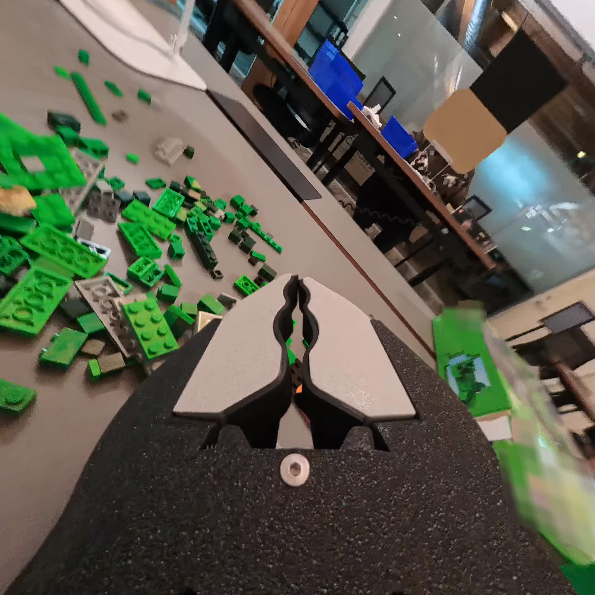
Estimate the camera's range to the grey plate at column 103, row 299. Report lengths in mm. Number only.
135

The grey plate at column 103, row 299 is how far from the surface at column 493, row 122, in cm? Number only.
165.5

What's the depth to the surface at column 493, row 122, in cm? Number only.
115.9

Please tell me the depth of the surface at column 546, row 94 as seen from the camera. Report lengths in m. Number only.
1.010

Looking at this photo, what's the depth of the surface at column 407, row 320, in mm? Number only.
426

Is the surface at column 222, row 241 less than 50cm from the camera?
Yes

